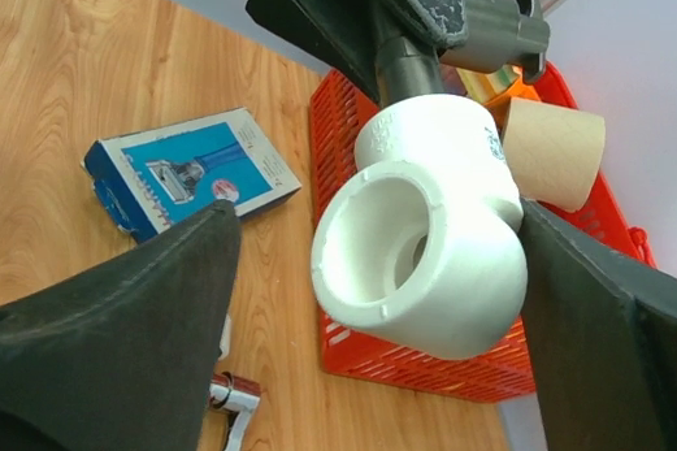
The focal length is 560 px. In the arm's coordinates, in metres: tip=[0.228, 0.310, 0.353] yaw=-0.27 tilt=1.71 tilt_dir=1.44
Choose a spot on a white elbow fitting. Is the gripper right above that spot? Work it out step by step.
White elbow fitting: pixel (419, 277)
Where the gripper would land: (351, 218)
Gap right in the image ≈ -0.007 m, ignoring height (the point only appears right of the landing spot because of the viewpoint)
Gap up in the image ≈ -0.041 m
Image right, in the arm's axes = (cos(yaw), sin(yaw)) = (cos(-0.27), sin(-0.27)) = (0.964, -0.267)
Image up, in the arm's axes = (-sin(yaw), cos(yaw)) = (0.267, 0.964)
Move = gap right * image right + gap up * image up = -0.007 * (0.964, -0.267) + (-0.041) * (0.267, 0.964) = (-0.018, -0.038) m
New position = tip + move = (0.228, 0.310) + (-0.018, -0.038) = (0.210, 0.272) m
Length of the move = sqrt((-0.018)^2 + (-0.038)^2) = 0.042 m
Lined up (within 0.02 m)? 0.042 >= 0.02, so no
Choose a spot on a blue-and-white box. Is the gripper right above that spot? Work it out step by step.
Blue-and-white box: pixel (166, 168)
Where the gripper would land: (351, 218)
Gap right in the image ≈ 0.014 m, ignoring height (the point only appears left of the landing spot because of the viewpoint)
Gap up in the image ≈ 0.278 m
Image right, in the arm's axes = (cos(yaw), sin(yaw)) = (cos(-0.27), sin(-0.27)) = (0.964, -0.267)
Image up, in the arm's axes = (-sin(yaw), cos(yaw)) = (0.267, 0.964)
Move = gap right * image right + gap up * image up = 0.014 * (0.964, -0.267) + 0.278 * (0.267, 0.964) = (0.088, 0.264) m
New position = tip + move = (0.228, 0.310) + (0.088, 0.264) = (0.316, 0.574) m
Length of the move = sqrt(0.088^2 + 0.264^2) = 0.278 m
Lined up (within 0.02 m)? 0.278 >= 0.02, so no
